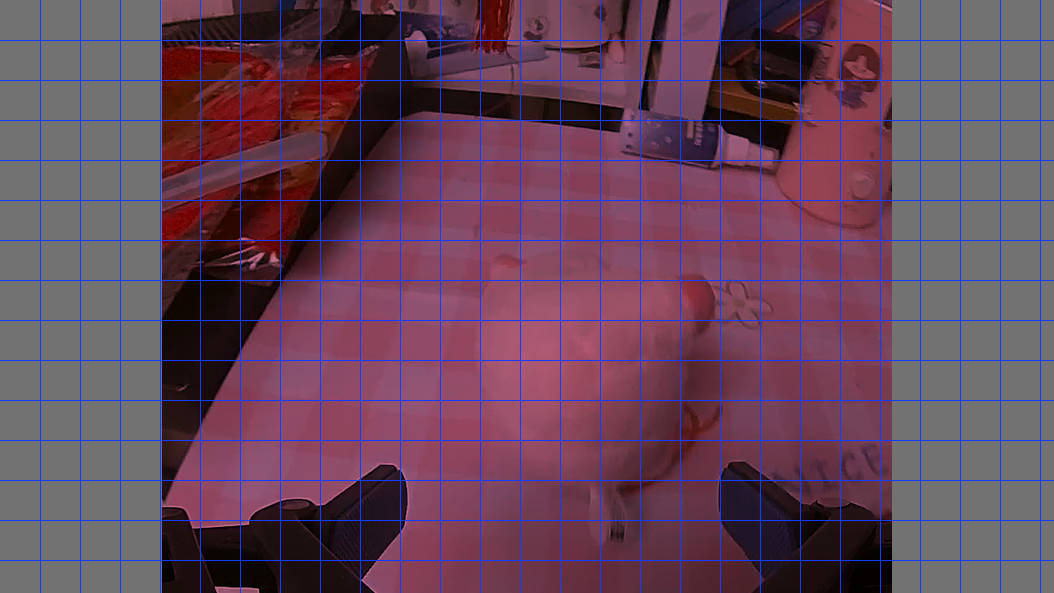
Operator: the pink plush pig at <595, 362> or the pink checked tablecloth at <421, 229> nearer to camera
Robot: It's the pink plush pig.
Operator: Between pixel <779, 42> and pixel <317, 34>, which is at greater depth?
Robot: Farther: pixel <779, 42>
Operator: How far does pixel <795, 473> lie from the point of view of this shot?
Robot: Pixel <795, 473> sits about 0.234 metres away.
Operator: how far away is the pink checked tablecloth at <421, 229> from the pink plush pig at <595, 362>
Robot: ~0.197 metres
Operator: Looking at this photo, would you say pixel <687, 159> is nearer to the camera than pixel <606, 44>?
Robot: yep
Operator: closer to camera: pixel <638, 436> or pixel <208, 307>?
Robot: That's pixel <638, 436>.
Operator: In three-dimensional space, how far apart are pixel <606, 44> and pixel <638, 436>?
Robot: It's about 0.523 metres.
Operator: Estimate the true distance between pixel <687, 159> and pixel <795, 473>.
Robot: 0.260 metres
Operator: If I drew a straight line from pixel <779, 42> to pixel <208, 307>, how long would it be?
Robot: It's about 0.468 metres.
